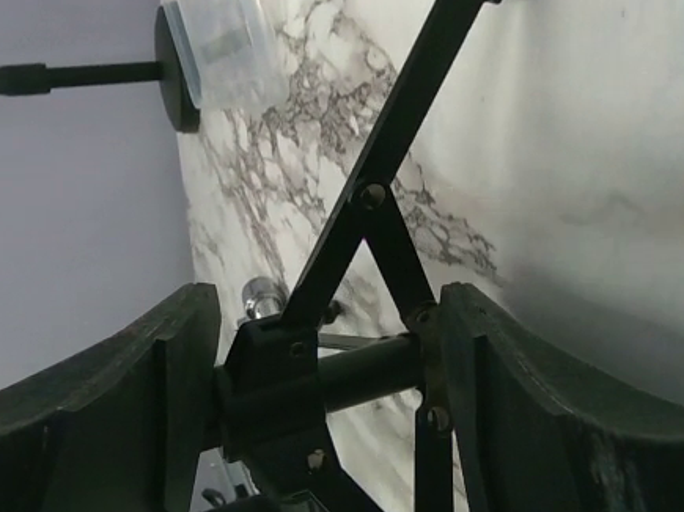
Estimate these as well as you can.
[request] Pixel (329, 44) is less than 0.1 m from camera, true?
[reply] No.
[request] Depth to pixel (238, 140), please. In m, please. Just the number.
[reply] 0.39
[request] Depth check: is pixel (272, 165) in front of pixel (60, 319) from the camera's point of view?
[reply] Yes.
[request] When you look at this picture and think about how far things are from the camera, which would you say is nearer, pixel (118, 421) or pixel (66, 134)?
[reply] pixel (118, 421)
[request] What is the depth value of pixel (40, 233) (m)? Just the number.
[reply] 0.68
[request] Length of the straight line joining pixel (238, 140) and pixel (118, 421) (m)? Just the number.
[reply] 0.32
